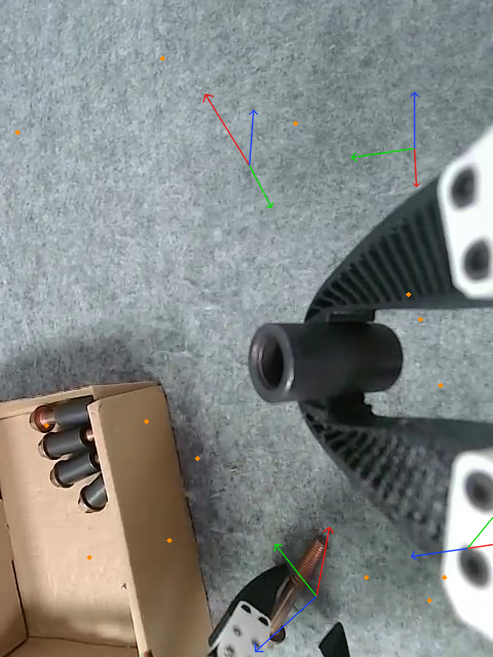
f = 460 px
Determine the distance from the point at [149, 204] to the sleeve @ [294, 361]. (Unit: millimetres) 220
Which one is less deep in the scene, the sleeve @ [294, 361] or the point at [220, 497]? sleeve @ [294, 361]
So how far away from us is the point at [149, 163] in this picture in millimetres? 294
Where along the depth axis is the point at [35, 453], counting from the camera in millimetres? 356
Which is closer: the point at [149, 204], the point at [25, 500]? point at [149, 204]
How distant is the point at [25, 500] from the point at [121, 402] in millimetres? 168
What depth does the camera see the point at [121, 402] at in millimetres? 265
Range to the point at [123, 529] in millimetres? 246
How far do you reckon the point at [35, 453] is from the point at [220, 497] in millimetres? 157
